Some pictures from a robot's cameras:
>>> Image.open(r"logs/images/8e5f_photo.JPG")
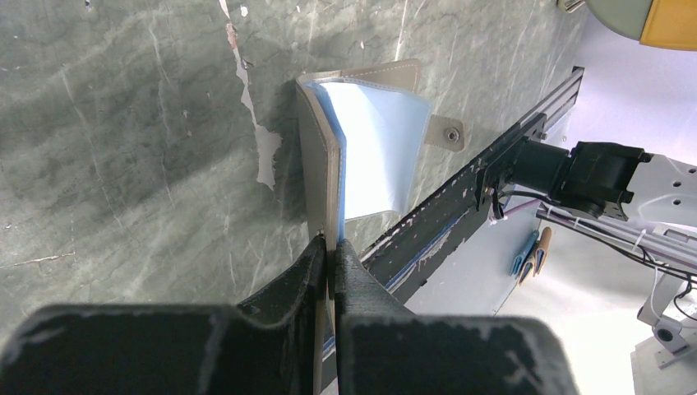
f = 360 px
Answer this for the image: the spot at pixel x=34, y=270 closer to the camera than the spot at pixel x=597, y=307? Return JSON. {"value": true}
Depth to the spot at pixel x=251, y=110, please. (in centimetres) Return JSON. {"value_cm": 17.7}
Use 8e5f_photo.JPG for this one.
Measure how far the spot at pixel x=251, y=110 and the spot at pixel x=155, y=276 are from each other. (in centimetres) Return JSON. {"value_cm": 9.4}
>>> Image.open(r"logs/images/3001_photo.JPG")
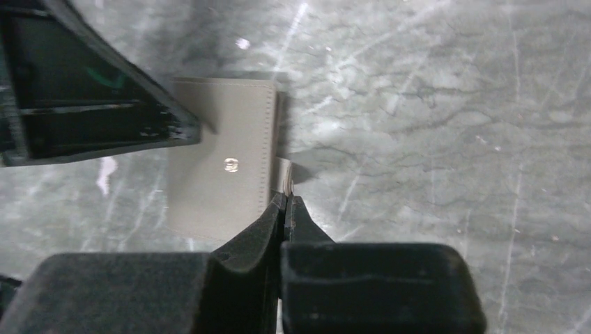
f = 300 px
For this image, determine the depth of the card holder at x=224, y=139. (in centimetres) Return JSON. {"value_cm": 18.8}
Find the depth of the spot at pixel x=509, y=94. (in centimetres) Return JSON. {"value_cm": 15.5}
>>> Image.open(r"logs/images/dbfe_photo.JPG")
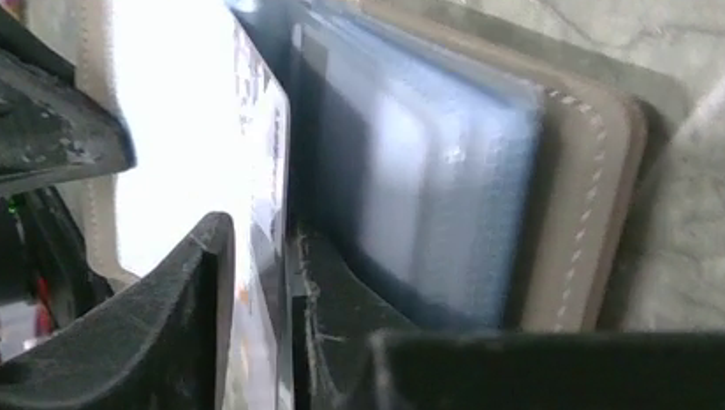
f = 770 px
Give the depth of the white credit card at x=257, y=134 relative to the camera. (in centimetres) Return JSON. {"value_cm": 14.2}
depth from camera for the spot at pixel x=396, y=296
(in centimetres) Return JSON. {"value_cm": 12.4}
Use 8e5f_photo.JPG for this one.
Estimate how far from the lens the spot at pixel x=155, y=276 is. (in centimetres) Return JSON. {"value_cm": 17.2}
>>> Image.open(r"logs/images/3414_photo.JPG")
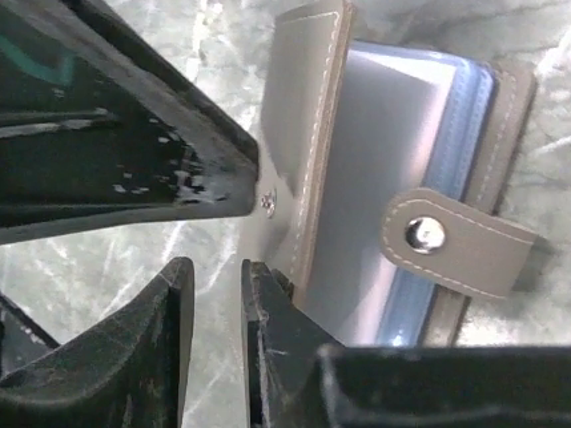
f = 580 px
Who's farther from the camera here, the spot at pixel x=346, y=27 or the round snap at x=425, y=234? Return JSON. {"value": "round snap at x=425, y=234"}
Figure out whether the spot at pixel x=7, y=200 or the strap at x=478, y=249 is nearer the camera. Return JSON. {"value": "spot at pixel x=7, y=200"}
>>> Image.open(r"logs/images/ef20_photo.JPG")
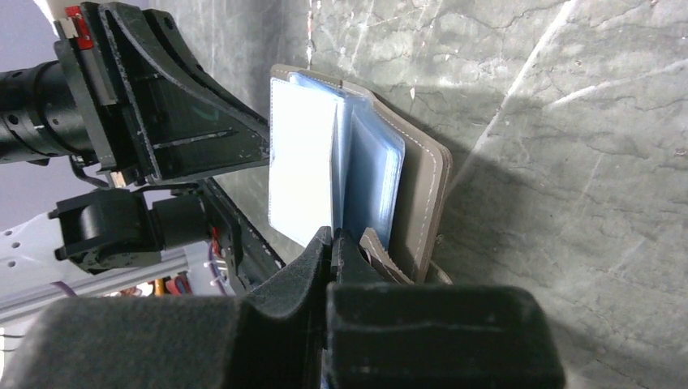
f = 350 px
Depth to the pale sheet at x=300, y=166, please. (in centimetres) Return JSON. {"value_cm": 20.3}
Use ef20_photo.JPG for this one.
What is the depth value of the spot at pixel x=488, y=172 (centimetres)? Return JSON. {"value_cm": 12.3}
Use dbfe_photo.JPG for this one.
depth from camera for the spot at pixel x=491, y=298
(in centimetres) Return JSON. {"value_cm": 11.3}
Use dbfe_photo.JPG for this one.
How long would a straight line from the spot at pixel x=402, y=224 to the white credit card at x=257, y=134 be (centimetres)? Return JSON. {"value_cm": 3.8}
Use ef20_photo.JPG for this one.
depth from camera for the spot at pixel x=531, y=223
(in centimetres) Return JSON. {"value_cm": 11.4}
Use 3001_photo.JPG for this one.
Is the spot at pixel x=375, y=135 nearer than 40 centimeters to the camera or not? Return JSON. {"value": true}
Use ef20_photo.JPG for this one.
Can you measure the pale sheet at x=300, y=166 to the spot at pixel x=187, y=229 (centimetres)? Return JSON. {"value_cm": 27.4}
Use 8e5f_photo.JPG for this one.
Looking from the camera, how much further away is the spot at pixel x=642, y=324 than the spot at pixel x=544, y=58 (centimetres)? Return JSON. {"value_cm": 39.0}
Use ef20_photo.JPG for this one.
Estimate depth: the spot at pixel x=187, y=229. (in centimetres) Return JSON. {"value_cm": 41.5}
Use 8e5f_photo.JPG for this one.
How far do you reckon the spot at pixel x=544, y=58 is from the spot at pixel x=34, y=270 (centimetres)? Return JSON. {"value_cm": 54.4}
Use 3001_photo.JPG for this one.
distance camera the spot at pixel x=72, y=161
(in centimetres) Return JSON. {"value_cm": 14.0}
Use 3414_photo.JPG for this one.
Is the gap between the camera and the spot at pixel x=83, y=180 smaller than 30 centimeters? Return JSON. {"value": true}
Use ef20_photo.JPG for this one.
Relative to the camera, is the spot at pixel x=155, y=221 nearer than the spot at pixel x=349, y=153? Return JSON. {"value": false}
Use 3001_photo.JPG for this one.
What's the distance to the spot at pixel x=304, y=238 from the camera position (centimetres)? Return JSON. {"value_cm": 9.1}
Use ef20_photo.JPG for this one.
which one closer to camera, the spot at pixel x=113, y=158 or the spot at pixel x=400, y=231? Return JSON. {"value": "spot at pixel x=400, y=231"}
